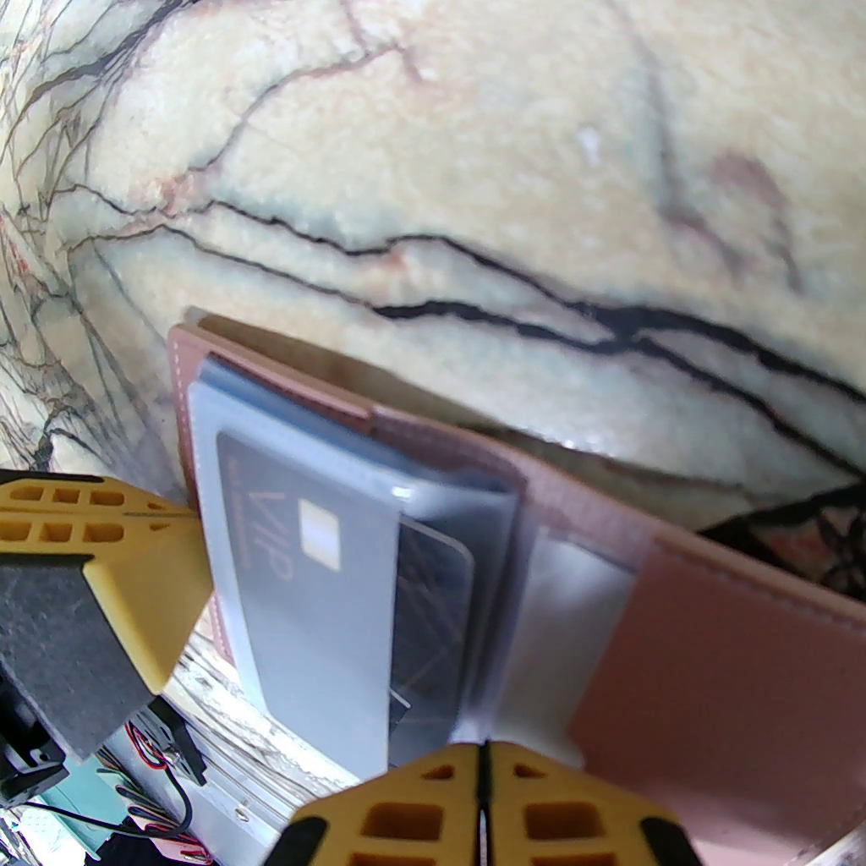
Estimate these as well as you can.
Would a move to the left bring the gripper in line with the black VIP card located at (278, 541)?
Yep.
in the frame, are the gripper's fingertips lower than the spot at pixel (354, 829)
Nope.
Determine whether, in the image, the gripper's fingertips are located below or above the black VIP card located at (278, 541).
Below.
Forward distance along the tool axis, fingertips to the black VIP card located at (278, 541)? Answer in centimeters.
Approx. 2cm.
